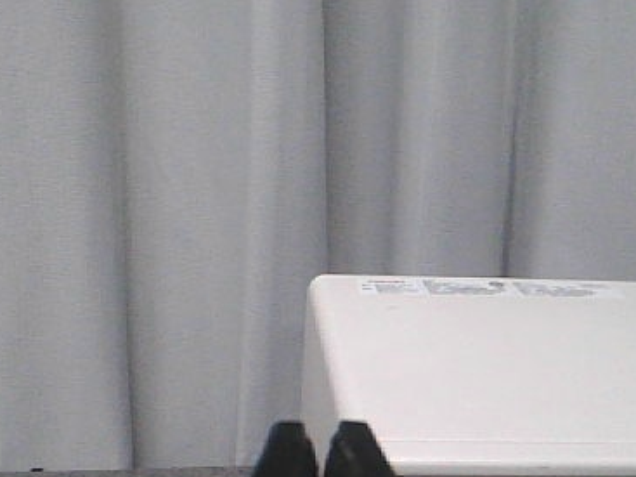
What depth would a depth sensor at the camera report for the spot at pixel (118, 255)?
620 millimeters

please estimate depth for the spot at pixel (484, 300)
454 millimeters

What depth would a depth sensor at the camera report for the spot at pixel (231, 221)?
624 millimeters

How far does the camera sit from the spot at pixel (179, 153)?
609 millimeters

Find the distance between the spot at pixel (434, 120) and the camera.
611 millimeters

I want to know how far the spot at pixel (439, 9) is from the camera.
589 millimeters

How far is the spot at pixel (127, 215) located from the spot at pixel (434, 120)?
232 millimeters

